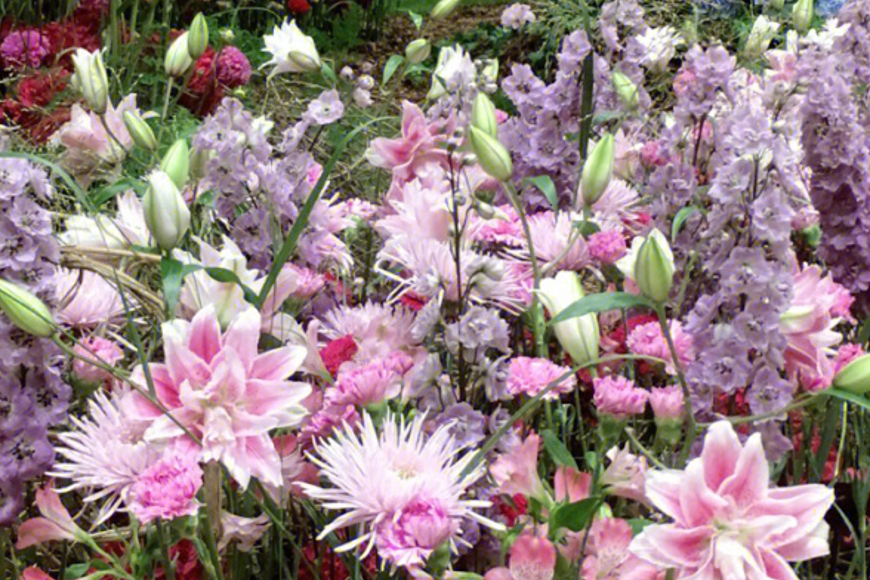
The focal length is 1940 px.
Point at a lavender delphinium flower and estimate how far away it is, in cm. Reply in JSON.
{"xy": [12, 348], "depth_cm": 192.0}
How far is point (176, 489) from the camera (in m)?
1.627
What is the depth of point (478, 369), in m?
2.093
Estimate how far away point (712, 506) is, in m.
1.590
